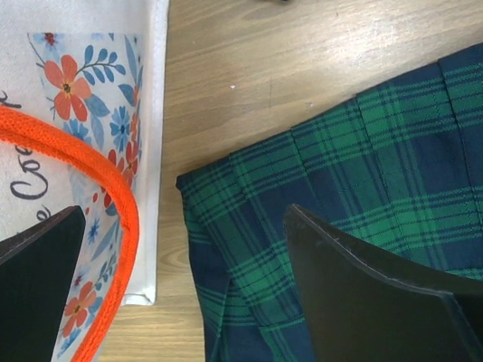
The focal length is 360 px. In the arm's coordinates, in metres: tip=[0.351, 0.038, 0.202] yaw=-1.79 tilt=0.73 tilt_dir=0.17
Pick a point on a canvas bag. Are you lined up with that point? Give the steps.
Canvas bag: pixel (50, 33)
Spot straight below the gripper: (251, 150)
Offset right in the picture ≈ -0.092 m
Offset up in the picture ≈ 0.083 m
Picture right, in the arm's axes = (cos(yaw), sin(yaw)) = (cos(-1.79), sin(-1.79)) = (-0.217, -0.976)
Picture up, in the arm's axes = (-sin(yaw), cos(yaw)) = (0.976, -0.217)
Move = offset right × picture right + offset up × picture up = -0.092 × (-0.217, -0.976) + 0.083 × (0.976, -0.217) = (0.101, 0.072) m
New position = tip + move = (0.351, 0.038) + (0.101, 0.072) = (0.452, 0.110) m
Distance to move = √(0.101² + 0.072²) = 0.124 m
Lined up (within 0.02 m)? 0.124 ≥ 0.02, so no
